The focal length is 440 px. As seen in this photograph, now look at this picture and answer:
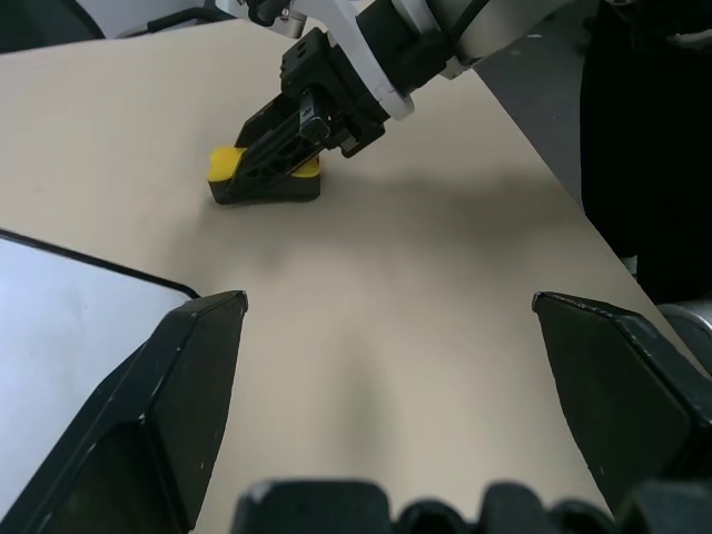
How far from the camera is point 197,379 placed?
0.233 ft

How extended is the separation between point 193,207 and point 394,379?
0.172 meters

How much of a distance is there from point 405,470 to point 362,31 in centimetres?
19.8

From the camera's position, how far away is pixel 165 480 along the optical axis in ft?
0.204

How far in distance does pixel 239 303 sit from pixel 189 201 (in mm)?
211

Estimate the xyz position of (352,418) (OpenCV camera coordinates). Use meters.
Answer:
(-0.002, 0.069, 0.202)

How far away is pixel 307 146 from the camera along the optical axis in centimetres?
23.9

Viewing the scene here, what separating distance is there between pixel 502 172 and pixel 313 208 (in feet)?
0.445

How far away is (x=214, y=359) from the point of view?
0.080m

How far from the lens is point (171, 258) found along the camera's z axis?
25.8cm

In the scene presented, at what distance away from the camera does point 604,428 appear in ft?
0.245

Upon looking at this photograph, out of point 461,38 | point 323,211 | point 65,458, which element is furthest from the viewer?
point 323,211

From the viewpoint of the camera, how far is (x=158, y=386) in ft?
0.199

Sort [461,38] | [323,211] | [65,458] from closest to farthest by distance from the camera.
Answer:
[65,458] < [461,38] < [323,211]

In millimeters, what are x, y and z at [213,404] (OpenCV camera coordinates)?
(-26, 24, 78)

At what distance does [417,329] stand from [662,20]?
199 mm

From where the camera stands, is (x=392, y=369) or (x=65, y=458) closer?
(x=65, y=458)

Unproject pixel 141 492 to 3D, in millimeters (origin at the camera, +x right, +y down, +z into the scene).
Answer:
(-30, 31, 61)

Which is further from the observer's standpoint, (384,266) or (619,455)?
(384,266)

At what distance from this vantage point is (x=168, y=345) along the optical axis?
0.223 ft

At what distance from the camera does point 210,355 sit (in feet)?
0.255

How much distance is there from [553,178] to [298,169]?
18.1cm
